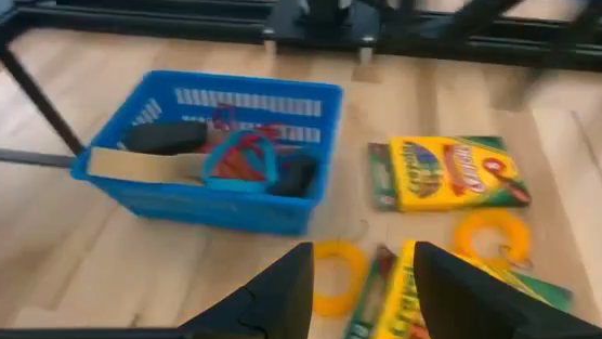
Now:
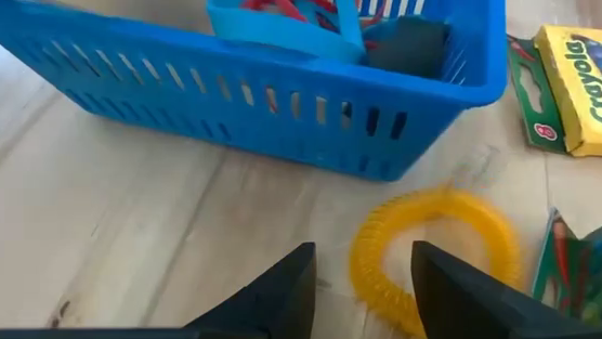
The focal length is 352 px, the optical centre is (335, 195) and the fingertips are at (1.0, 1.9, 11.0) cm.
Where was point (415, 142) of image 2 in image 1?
[300, 220]
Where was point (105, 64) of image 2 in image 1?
[151, 197]
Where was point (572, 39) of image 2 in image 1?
[405, 144]
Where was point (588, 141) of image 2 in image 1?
[405, 204]
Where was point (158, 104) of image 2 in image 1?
[178, 210]
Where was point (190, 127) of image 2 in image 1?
[193, 219]
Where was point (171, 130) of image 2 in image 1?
[183, 220]
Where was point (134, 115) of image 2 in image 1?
[164, 215]
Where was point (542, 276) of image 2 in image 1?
[367, 288]
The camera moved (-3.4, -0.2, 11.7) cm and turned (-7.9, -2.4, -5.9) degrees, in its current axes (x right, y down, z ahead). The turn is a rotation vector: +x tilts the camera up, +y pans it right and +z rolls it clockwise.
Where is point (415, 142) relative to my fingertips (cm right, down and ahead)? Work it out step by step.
Match in image 1: (300, 220)
Lens distortion: small
Corrected for the turn = (300, 220) rotated by (7.9, 2.4, 5.9) degrees = (315, 169)
Parallax in x = 315 - 415 = -100 px
Pixels from centre = 315 - 335 = -20 px
Depth = (focal length * move right - pixels from centre * move ahead) / parallax = (352 * (-3.4) - (-20) * 11.7) / (-100) = (-1196.8 - (-234)) / (-100) = -962.8 / (-100) = 9.6 cm
Right of the camera = (x - centre x) * depth / focal length = (415 - 335) * 9.6 / 352 = 2.2 cm
Down from the camera = (y - centre y) * depth / focal length = (142 - 195) * 9.6 / 352 = -1.4 cm
Offset = (right, down, depth) - fingertips = (2.2, -1.4, 9.6) - (1.0, 1.9, 11.0) = (1.2, -3.3, -1.4) cm
Between the fingers? no
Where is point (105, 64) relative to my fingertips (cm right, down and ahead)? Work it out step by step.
Match in image 1: (151, 197)
Lens distortion: small
Corrected for the turn = (151, 197) rotated by (7.9, 2.4, 5.9) degrees = (170, 131)
Parallax in y = 131 - 64 = 67 px
Pixels from centre = 131 - 195 = -64 px
Depth = (focal length * move down - pixels from centre * move ahead) / parallax = (352 * (-0.2) - (-64) * 11.7) / 67 = (-70.4 - (-748.8)) / 67 = 678.4 / 67 = 10.1 cm
Right of the camera = (x - centre x) * depth / focal length = (105 - 335) * 10.1 / 352 = -6.6 cm
Down from the camera = (y - centre y) * depth / focal length = (64 - 195) * 10.1 / 352 = -3.8 cm
Offset = (right, down, depth) - fingertips = (-6.6, -3.8, 10.1) - (1.0, 1.9, 11.0) = (-7.6, -5.7, -0.9) cm
Between the fingers? no
